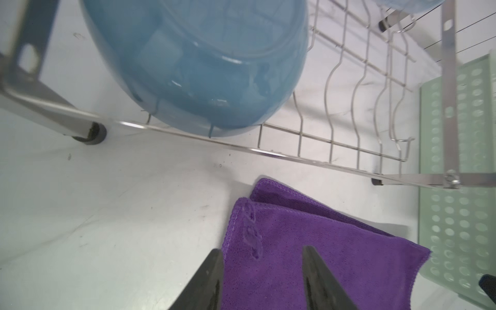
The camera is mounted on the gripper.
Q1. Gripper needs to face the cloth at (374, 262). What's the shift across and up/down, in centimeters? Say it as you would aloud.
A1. right sixteen centimetres; down thirteen centimetres

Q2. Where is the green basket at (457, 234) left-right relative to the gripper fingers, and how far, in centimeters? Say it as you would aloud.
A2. right twenty-eight centimetres

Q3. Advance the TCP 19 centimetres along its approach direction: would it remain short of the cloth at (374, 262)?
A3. no

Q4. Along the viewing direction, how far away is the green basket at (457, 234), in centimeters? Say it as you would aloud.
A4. twenty-four centimetres

